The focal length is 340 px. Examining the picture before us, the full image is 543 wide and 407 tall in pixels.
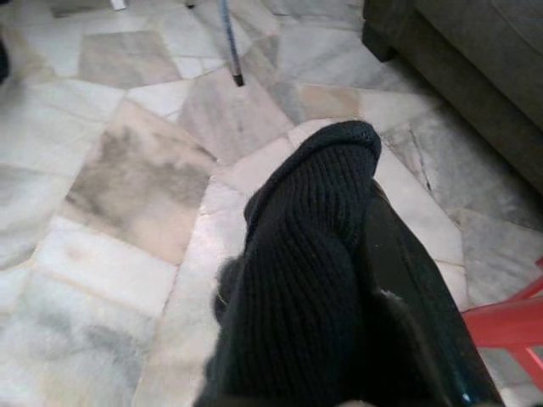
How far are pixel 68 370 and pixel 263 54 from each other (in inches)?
35.90

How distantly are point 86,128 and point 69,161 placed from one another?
0.323ft

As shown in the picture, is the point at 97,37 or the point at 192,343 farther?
the point at 97,37

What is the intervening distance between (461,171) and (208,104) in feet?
2.304

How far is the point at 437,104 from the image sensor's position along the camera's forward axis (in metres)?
1.017

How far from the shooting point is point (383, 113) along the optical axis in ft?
3.189

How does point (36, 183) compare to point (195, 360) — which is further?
point (36, 183)

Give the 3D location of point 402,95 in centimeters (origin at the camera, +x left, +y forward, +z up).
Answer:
(-38.3, 101.2, 30.6)

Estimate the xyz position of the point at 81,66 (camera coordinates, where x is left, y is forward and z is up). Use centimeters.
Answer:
(52.0, 93.7, 36.2)

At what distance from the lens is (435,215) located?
862 mm

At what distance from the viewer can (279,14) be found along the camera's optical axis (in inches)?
44.23

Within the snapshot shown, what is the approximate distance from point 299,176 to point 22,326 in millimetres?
781

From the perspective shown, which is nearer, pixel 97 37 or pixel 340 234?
pixel 340 234

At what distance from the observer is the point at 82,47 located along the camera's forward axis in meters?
0.969

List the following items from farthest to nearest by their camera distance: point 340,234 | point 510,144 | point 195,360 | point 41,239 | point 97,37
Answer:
point 97,37, point 510,144, point 41,239, point 195,360, point 340,234

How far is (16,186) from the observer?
2.552ft

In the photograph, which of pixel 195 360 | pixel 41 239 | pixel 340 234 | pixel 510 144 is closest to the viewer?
pixel 340 234

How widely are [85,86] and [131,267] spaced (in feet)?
1.718

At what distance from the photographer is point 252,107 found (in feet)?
3.050

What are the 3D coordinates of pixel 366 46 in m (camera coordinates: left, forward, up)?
(-0.295, 1.085, 0.483)

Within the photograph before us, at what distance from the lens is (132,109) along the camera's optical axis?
35.07 inches

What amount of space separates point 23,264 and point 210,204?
39.4 cm

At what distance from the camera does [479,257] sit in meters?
0.824
